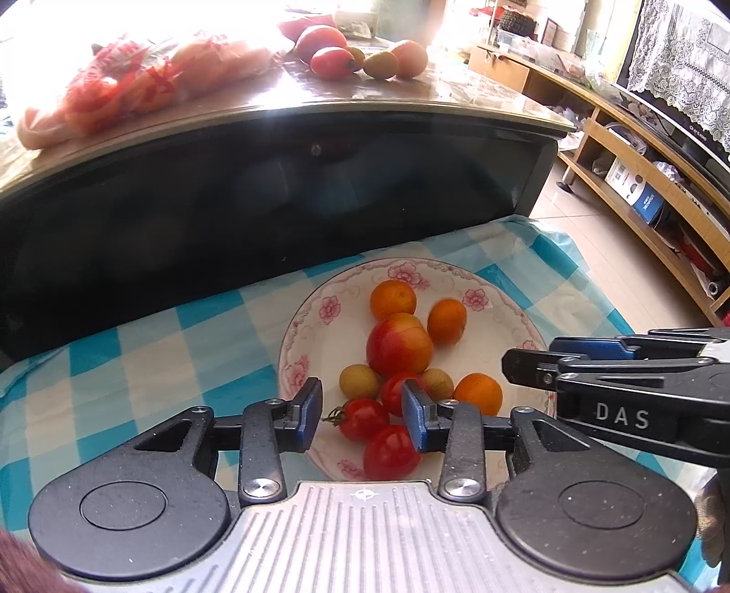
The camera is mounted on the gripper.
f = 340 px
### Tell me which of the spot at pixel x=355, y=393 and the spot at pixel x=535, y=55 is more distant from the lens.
the spot at pixel x=535, y=55

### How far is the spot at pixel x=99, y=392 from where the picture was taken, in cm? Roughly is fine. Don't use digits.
nineteen centimetres

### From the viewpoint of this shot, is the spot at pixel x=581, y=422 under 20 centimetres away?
yes

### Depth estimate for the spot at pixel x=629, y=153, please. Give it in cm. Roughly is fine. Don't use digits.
seventy-one centimetres

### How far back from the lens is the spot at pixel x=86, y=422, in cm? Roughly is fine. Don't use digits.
seventeen centimetres

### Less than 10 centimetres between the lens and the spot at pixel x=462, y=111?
no

